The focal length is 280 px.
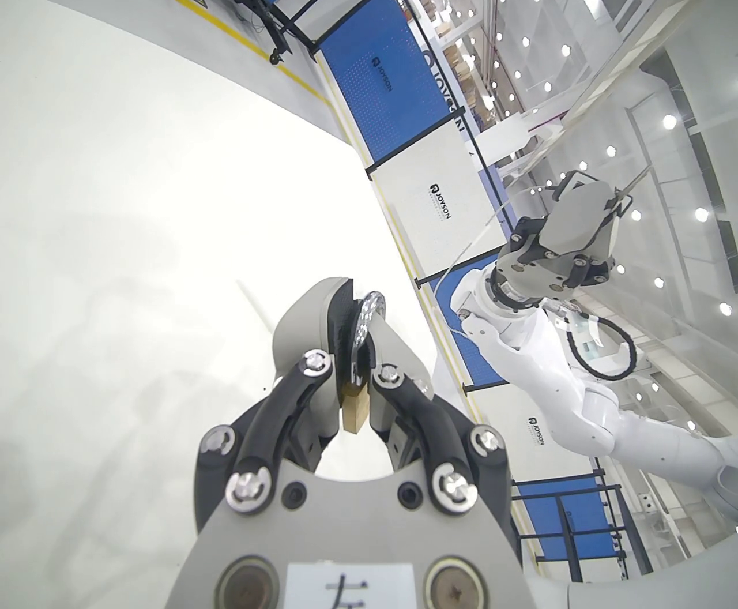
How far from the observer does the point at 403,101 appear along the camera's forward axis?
2.74m

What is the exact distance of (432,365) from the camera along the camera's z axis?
69.6 cm

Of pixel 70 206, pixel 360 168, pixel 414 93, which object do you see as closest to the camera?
pixel 70 206

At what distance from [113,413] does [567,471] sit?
185.47 inches

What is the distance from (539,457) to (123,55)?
4.64 metres

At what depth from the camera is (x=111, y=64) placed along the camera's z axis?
0.19m

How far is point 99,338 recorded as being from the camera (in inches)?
5.83

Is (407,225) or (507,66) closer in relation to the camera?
(407,225)

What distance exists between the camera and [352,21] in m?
2.68

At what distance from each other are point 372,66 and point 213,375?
3590mm

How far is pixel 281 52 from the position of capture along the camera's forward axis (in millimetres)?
2028

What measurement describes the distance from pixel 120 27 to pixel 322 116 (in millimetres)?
1860

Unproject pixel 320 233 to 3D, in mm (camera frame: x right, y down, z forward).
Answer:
(-55, -102, 400)

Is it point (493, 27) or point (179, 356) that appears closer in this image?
point (179, 356)

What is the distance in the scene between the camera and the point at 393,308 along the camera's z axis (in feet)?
1.86

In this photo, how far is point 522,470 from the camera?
357.0cm

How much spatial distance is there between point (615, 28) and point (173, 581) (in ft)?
25.74

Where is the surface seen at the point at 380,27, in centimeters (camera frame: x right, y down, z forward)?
(21.7, -277.0, 260.1)

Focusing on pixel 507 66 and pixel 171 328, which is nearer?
pixel 171 328

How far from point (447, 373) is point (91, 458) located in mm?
3463

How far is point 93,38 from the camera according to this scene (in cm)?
18.2

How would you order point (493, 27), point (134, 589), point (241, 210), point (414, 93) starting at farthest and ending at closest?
1. point (493, 27)
2. point (414, 93)
3. point (241, 210)
4. point (134, 589)

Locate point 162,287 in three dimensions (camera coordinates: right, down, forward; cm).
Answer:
(-13.7, -1.1, 18.8)
